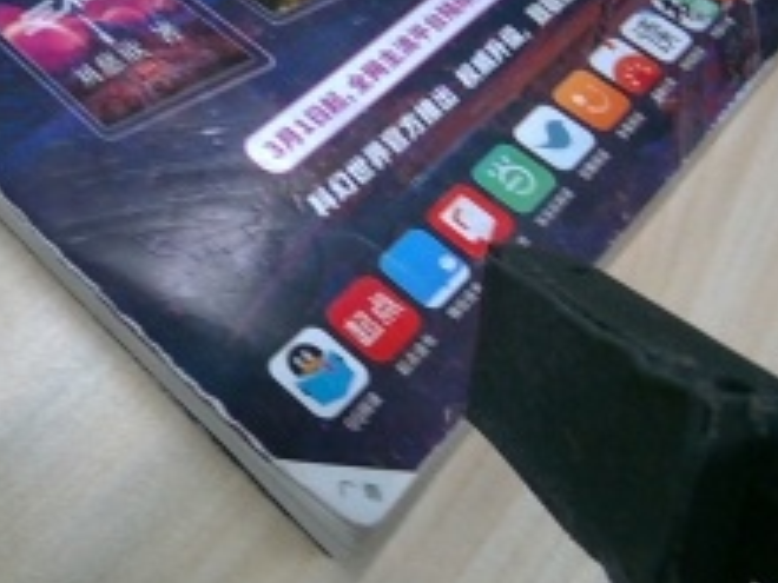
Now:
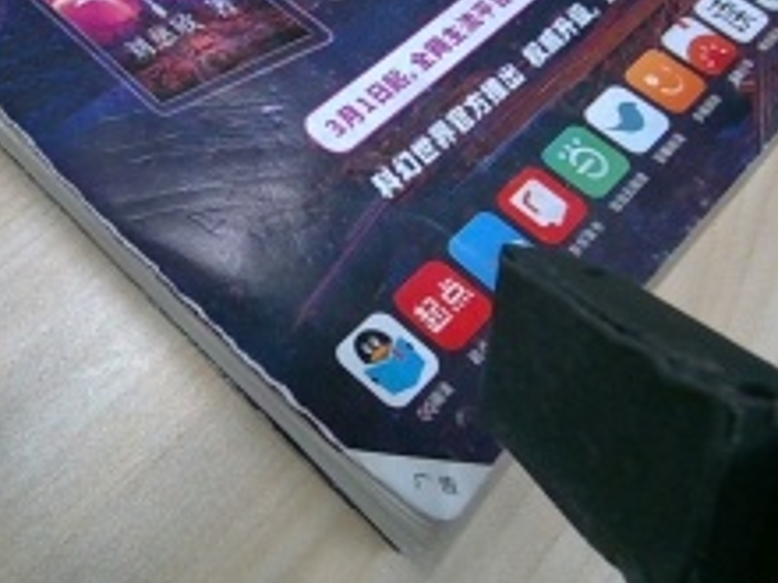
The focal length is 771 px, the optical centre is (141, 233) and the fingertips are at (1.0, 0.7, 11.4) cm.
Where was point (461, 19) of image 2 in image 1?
[398, 43]
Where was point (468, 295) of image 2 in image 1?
[398, 309]
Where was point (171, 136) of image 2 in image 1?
[115, 160]
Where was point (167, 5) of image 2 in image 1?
[115, 33]
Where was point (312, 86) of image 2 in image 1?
[253, 110]
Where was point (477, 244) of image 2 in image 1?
[407, 260]
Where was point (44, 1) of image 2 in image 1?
out of view
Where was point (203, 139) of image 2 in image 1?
[147, 163]
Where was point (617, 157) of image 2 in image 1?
[544, 174]
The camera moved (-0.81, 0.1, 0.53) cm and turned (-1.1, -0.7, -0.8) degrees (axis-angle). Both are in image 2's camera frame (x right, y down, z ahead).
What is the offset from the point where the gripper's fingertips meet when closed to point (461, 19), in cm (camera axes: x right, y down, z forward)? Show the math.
Match in image 1: (398, 43)
Lens distortion: small
Without the rotation = (398, 43) rotated by (1.1, 0.7, 0.8) degrees = (413, 30)
Parallax in x = 413 - 461 = -48 px
Pixels from centre = 413 - 141 = 272 px
Depth = (focal length * move right - pixels from centre * move ahead) / parallax = (771 * (-0.81) - 272 * 0.53) / (-48) = (-624.51 - 144.16) / (-48) = -768.67 / (-48) = 16.0 cm
Right of the camera = (x - centre x) * depth / focal length = (461 - 141) * 16.0 / 771 = 6.6 cm
Down from the camera = (y - centre y) * depth / focal length = (19 - 233) * 16.0 / 771 = -4.4 cm
From the fingertips = (right, down, depth) - fingertips = (6.6, -4.4, 16.0) - (1.0, 0.7, 11.4) = (5.6, -5.1, 4.6) cm
Between the fingers? no
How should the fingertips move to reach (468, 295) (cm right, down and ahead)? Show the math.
Match in image 1: (398, 309)
Lens distortion: small
Without the rotation = (398, 309) rotated by (1.1, 0.7, 0.8) degrees = (407, 298)
Parallax in x = 407 - 468 = -61 px
Pixels from centre = 407 - 141 = 266 px
Depth = (focal length * move right - pixels from centre * move ahead) / parallax = (771 * (-0.81) - 266 * 0.53) / (-61) = (-624.51 - 140.98) / (-61) = -765.49 / (-61) = 12.5 cm
Right of the camera = (x - centre x) * depth / focal length = (468 - 141) * 12.5 / 771 = 5.3 cm
Down from the camera = (y - centre y) * depth / focal length = (295 - 233) * 12.5 / 771 = 1.0 cm
From the fingertips = (right, down, depth) - fingertips = (5.3, 1.0, 12.5) - (1.0, 0.7, 11.4) = (4.3, 0.3, 1.1) cm
Between the fingers? maybe
